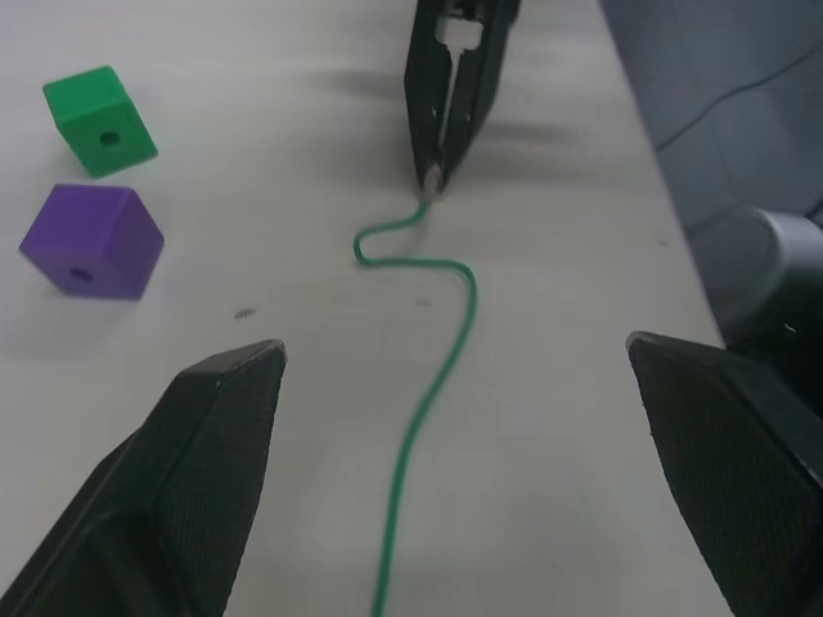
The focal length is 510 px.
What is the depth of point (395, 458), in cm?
15.2
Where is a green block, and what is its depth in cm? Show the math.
Location: (98, 121)
Edges: (64, 139), (132, 103)
Size in the image = sqrt((132 - 64)^2 + (139 - 103)^2) = 77 px
Physical size ≈ 3.0 cm
Distance from the camera = focal length * physical size / size in the image = 510 * 3.0 / 77 = 19.9 cm
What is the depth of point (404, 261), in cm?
19.2
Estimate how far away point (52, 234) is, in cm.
16.3
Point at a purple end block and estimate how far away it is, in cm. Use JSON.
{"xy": [93, 238], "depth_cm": 16.2}
